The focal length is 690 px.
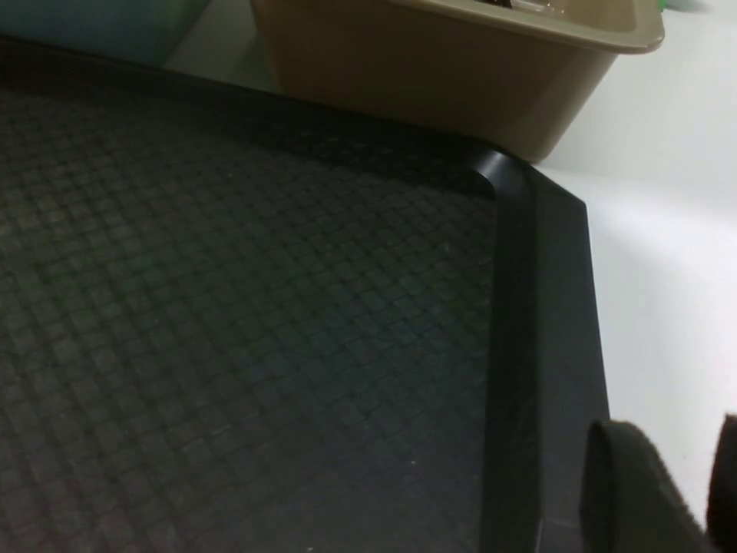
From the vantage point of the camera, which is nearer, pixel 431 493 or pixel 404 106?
pixel 431 493

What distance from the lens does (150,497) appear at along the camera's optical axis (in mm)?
226

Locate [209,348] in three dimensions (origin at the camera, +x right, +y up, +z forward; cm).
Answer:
(-6.0, -2.8, 27.3)

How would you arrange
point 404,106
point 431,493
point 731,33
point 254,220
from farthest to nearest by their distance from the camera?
point 731,33
point 404,106
point 254,220
point 431,493

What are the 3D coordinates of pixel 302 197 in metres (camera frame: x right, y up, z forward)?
(-0.032, 0.039, 0.350)

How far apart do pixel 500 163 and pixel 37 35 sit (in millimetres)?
263

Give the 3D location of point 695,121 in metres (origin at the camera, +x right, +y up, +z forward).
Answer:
(0.228, 0.108, 0.473)

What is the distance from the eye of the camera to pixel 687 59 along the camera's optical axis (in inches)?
21.72

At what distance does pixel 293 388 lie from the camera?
10.37 inches

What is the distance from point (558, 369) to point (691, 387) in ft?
0.281

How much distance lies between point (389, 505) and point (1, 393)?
0.450ft

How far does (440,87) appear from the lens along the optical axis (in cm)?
37.1

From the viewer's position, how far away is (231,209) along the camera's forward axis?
33.6 cm

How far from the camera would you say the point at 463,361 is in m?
0.283

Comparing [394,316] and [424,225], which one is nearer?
[394,316]

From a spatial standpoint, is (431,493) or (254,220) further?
(254,220)

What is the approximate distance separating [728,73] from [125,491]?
537 mm

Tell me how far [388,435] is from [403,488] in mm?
22

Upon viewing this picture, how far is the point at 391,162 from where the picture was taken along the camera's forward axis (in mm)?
383

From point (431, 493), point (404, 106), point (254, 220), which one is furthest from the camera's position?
point (404, 106)

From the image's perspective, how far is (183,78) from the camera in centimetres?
39.5

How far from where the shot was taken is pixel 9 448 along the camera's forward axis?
23.3 cm

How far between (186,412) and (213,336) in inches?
1.44
